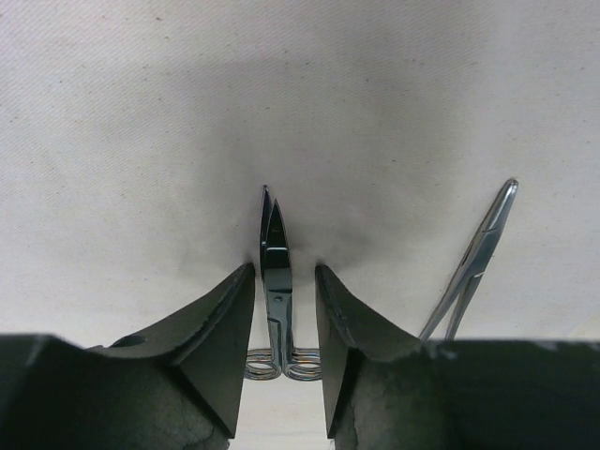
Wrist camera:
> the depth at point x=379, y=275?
Roughly 0.150 m from the viewpoint.
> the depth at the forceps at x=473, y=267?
Roughly 0.145 m from the viewpoint.
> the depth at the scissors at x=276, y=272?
Roughly 0.136 m from the viewpoint.
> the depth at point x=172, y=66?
Roughly 0.091 m from the viewpoint.
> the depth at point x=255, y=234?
Roughly 0.133 m from the viewpoint.
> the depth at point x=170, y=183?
Roughly 0.117 m from the viewpoint.
